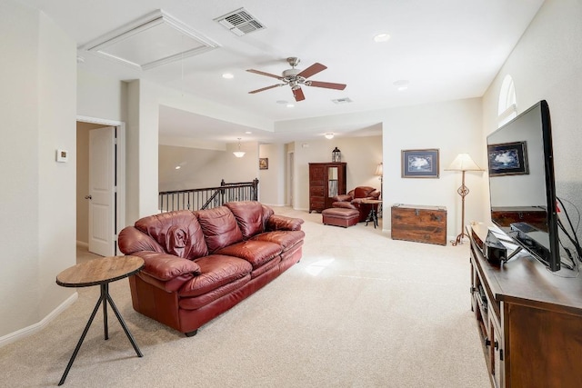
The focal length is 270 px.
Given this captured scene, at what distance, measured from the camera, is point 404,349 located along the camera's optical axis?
81.7 inches

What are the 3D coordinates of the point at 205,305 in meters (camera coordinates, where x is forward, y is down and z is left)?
(2.32, 0.95, 0.73)

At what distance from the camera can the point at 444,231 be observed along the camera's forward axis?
195 inches

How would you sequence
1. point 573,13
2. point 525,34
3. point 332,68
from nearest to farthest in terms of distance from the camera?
point 573,13
point 525,34
point 332,68

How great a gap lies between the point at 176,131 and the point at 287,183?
4642mm

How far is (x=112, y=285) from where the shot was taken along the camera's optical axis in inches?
128

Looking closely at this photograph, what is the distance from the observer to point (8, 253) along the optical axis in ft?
7.19

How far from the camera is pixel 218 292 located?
2408 millimetres

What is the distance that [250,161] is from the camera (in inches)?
395

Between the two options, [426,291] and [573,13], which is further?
[426,291]

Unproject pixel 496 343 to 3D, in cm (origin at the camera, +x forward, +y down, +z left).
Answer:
(143, 78, -107)

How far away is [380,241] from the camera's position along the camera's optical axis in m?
5.38

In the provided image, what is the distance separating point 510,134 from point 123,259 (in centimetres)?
286

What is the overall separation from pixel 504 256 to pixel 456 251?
11.3 feet

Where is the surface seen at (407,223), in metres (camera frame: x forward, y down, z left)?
(5.27, 0.58, -2.25)

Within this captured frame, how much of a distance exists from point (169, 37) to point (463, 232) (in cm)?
549

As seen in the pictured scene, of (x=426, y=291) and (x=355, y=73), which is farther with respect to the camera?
(x=355, y=73)

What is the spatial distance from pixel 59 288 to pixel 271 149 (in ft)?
27.5

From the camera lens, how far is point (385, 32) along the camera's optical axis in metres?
2.75

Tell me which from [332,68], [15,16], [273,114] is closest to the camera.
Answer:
[15,16]

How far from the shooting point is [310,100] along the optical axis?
17.4 feet

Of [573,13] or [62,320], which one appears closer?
[573,13]

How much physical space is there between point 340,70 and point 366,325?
3143mm
